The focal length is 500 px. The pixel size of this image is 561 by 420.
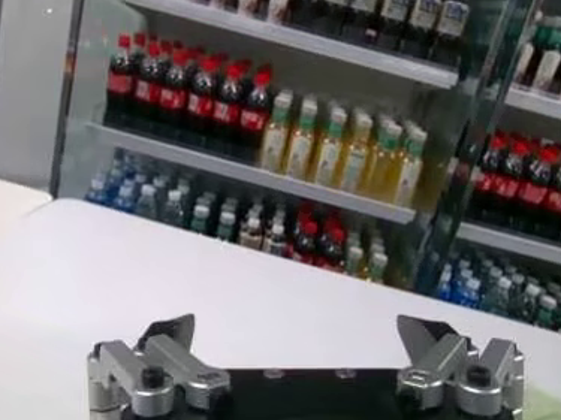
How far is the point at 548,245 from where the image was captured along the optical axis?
4.279 feet

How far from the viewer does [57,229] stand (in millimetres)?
522

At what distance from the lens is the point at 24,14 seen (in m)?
1.826

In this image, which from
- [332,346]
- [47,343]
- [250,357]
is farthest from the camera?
[332,346]

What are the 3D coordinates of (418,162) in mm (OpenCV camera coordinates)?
(361, -126, 1305)

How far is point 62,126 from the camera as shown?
119.7 centimetres

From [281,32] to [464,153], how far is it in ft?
1.737

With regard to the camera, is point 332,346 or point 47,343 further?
point 332,346

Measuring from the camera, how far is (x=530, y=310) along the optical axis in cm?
136.4

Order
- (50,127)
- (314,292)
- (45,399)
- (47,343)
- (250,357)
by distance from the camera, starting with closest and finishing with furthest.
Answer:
(45,399)
(47,343)
(250,357)
(314,292)
(50,127)

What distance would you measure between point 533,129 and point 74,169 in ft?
4.650

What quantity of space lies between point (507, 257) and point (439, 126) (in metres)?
0.536

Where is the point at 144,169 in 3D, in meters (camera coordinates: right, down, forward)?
(-0.419, -0.124, 1.506)

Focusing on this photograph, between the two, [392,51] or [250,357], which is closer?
[250,357]

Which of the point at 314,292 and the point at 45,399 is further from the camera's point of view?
the point at 314,292

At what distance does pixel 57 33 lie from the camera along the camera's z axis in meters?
1.835

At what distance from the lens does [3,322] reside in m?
0.363

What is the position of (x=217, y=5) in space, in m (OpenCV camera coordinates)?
(-0.159, -0.516, 1.234)

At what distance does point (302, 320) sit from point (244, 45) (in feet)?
3.962

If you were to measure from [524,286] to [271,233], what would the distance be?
74.4 cm

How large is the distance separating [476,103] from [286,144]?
0.473 metres

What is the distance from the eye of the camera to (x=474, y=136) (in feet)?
3.842

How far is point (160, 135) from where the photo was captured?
4.268 feet
